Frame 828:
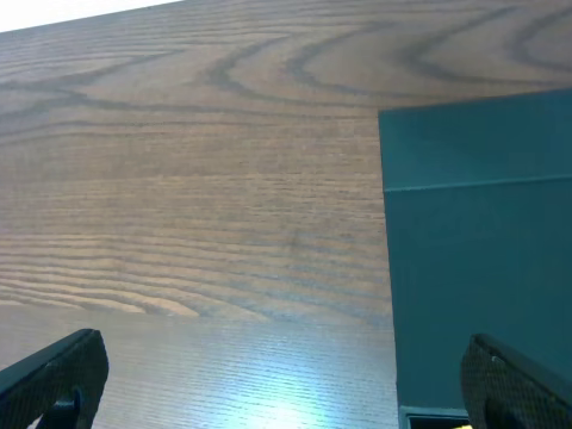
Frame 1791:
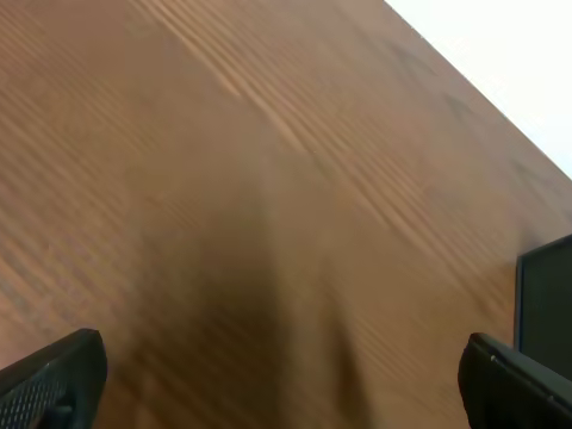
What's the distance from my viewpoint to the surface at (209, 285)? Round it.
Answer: In this image, the depth of the surface at (209, 285) is roughly 19 centimetres.
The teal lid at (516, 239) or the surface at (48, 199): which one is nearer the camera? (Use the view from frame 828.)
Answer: Measured from the camera, the closer of the teal lid at (516, 239) and the surface at (48, 199) is the teal lid at (516, 239).
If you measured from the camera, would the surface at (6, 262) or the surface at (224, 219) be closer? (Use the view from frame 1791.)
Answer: For the surface at (6, 262) versus the surface at (224, 219), closer to the camera is the surface at (6, 262).
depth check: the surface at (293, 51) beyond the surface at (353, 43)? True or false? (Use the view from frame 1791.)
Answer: false
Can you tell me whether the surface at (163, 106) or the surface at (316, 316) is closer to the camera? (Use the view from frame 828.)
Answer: Between the surface at (163, 106) and the surface at (316, 316), the one more in the foreground is the surface at (316, 316).
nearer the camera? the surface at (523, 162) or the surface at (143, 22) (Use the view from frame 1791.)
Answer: The nearer to the camera, of the surface at (523, 162) and the surface at (143, 22), is the surface at (143, 22).
